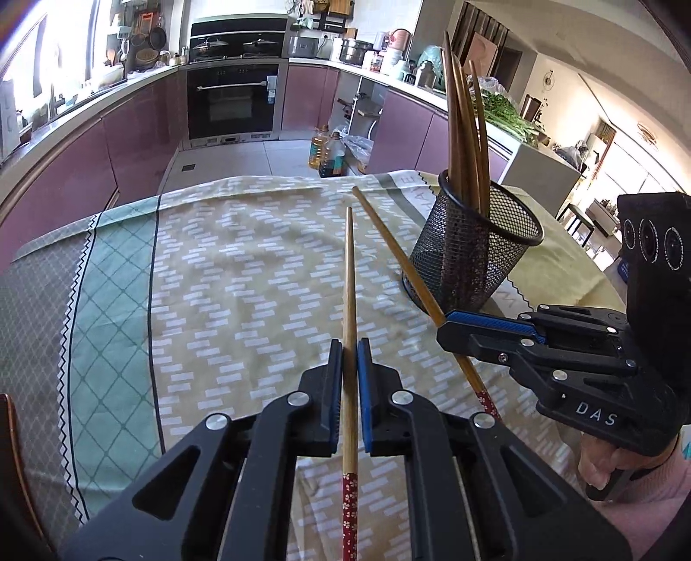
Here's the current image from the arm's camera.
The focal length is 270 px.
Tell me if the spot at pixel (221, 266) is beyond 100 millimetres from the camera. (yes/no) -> Yes.
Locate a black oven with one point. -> (236, 104)
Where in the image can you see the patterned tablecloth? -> (242, 276)
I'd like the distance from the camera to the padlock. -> Padlock not found.
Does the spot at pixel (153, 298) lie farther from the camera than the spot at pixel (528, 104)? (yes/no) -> No.
